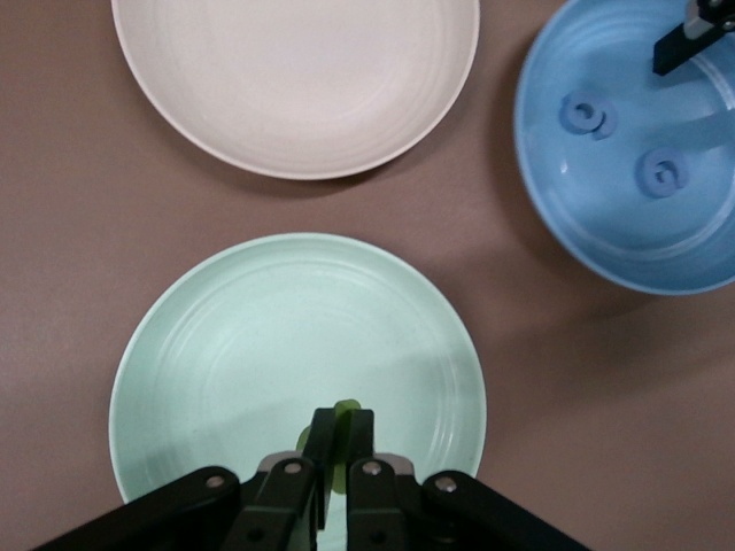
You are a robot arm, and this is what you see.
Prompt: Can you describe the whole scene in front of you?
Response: I'm looking down at a brown surface holding a whitish plate, a pale green plate and a blue bowl-like dish, with small blue curved pieces in the blue dish. My black gripper is over the pale green plate with a small green object at its fingers. Another dark mechanical part reaches in at the top right corner.

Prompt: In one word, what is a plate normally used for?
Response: Eating

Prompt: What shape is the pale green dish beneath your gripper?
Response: It is round.

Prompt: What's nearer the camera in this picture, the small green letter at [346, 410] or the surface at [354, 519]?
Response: the surface at [354, 519]

